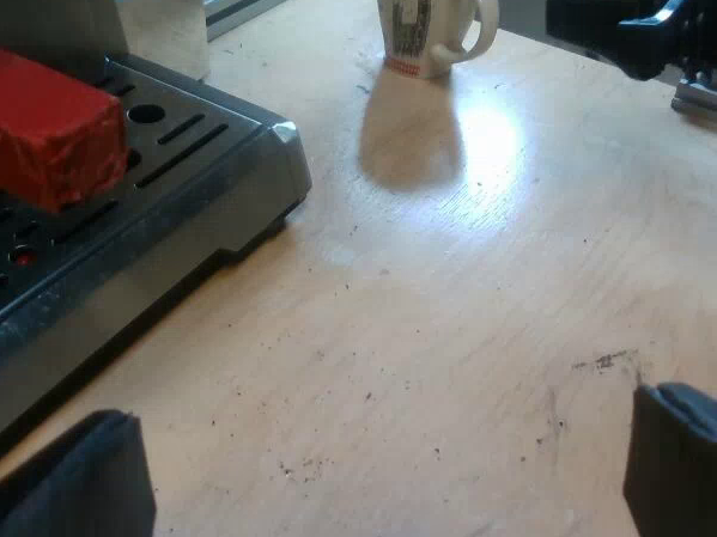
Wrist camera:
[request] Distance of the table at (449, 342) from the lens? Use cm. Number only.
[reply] 34.7
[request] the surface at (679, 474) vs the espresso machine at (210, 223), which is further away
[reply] espresso machine at (210, 223)
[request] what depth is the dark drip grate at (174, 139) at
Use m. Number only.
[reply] 0.362
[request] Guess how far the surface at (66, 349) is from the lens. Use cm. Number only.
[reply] 28.5
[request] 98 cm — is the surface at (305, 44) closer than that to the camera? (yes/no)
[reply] yes
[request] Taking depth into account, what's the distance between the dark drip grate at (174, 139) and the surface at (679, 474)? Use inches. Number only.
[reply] 12.2
